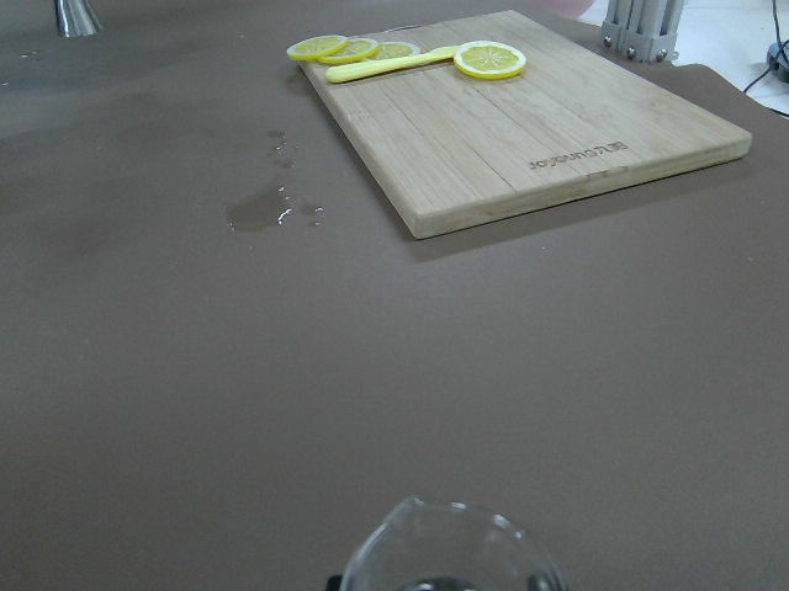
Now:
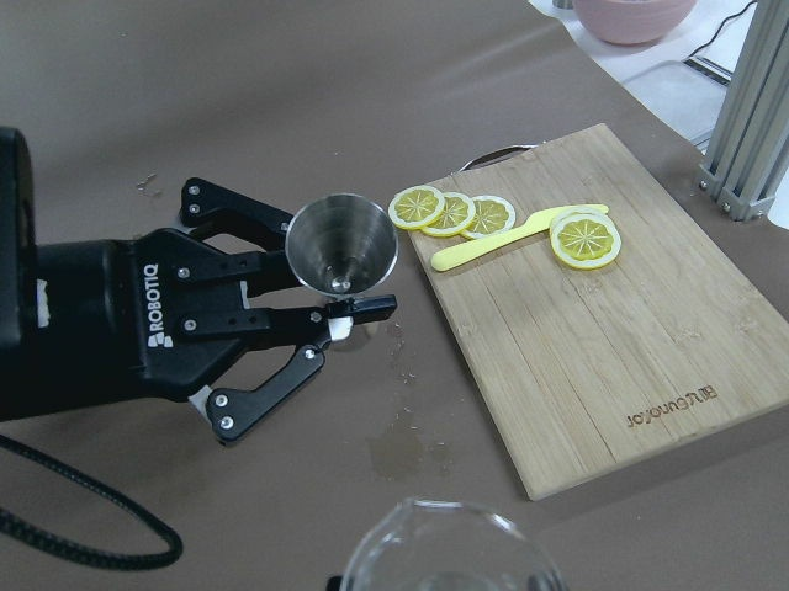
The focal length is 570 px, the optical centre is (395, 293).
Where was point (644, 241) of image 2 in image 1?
[549, 65]
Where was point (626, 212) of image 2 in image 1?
[533, 51]
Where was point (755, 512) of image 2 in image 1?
[677, 240]
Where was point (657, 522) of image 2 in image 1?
[565, 250]
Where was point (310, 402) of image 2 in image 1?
[163, 180]
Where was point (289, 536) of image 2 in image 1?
[100, 277]
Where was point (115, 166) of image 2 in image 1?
[0, 47]
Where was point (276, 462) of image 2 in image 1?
[105, 222]
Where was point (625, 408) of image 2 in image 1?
[528, 157]
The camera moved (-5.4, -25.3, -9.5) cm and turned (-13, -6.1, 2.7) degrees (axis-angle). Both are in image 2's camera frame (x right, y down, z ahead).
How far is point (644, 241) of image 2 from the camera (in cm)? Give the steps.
In image 1: (549, 65)
Lens distortion: small
With the camera's turn undone = (549, 65) rotated by (13, 6.1, -2.7) degrees = (626, -126)
Disparity in y = -126 - 241 = -367 px
Pixels from centre = -126 - 293 = -419 px
Depth = (focal length * move down - pixels from centre * move ahead) / disparity = (570 * (-25.3) - (-419) * (-9.5)) / (-367) = (-14421 - 3980.5) / (-367) = -18401.5 / (-367) = 50.1 cm
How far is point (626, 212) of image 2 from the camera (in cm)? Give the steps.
In image 1: (533, 51)
Lens distortion: small
With the camera's turn undone = (533, 51) rotated by (13, 6.1, -2.7) degrees = (607, -143)
Disparity in y = -143 - 212 = -355 px
Pixels from centre = -143 - 293 = -436 px
Depth = (focal length * move down - pixels from centre * move ahead) / disparity = (570 * (-25.3) - (-436) * (-9.5)) / (-355) = (-14421 - 4142) / (-355) = -18563 / (-355) = 52.3 cm
